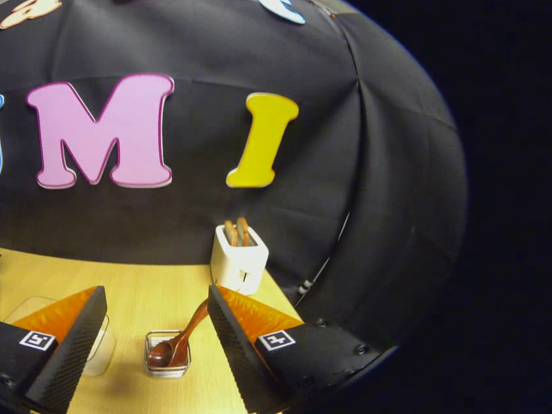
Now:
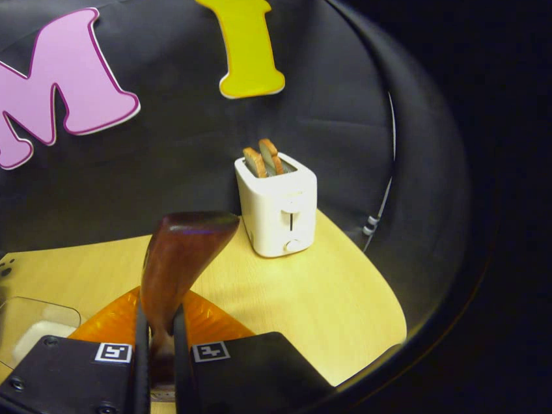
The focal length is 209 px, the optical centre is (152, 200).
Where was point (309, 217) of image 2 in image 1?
[257, 276]
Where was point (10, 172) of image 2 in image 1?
[42, 189]
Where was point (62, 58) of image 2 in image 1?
[130, 118]
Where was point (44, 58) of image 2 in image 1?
[116, 111]
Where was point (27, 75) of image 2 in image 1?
[95, 119]
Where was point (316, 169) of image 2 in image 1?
[271, 245]
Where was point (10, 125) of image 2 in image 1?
[62, 154]
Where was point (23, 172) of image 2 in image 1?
[56, 193]
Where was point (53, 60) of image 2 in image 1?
[122, 116]
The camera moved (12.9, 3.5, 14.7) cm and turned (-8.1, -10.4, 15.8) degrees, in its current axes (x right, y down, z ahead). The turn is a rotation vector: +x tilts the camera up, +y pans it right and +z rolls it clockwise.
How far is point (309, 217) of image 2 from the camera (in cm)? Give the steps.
In image 1: (257, 276)
Lens distortion: too large to triangulate
Estimated depth ≈ 27.3 cm
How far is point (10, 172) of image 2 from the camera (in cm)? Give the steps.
In image 1: (42, 189)
Lens distortion: too large to triangulate
Estimated depth ≈ 41.6 cm
